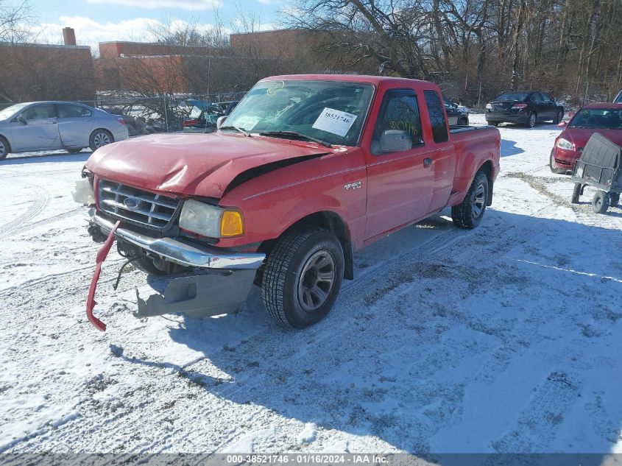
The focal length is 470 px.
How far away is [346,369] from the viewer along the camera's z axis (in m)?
3.39

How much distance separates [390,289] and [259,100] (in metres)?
2.42

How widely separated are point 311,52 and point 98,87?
43.6 feet

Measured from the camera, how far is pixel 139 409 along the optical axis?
2941 mm

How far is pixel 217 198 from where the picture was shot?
124 inches

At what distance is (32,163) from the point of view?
1183 cm

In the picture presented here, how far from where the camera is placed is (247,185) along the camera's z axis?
3.29m

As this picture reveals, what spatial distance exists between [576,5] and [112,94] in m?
31.3

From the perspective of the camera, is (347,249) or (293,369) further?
(347,249)

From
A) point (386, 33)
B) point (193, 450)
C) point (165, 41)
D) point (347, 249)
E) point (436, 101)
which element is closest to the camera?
point (193, 450)

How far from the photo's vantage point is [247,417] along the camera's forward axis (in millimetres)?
2904

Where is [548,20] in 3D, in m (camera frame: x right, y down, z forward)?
(17.55, -15.65, 34.91)

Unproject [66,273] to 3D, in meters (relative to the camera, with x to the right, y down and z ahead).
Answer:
(-2.49, 0.41, 4.82)

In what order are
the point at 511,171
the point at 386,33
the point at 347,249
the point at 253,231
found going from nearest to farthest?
the point at 253,231 < the point at 347,249 < the point at 511,171 < the point at 386,33

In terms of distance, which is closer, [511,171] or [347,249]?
[347,249]

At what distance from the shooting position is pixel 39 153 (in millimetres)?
13789

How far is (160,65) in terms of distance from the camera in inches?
922

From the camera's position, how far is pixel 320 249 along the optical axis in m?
3.78

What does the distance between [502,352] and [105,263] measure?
3985mm

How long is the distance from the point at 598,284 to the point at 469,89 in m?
30.5

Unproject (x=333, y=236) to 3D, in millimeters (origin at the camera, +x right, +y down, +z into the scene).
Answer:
(189, 30, 3912)

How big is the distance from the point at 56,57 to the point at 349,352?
24375mm

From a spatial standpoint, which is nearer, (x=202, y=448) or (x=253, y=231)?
(x=202, y=448)
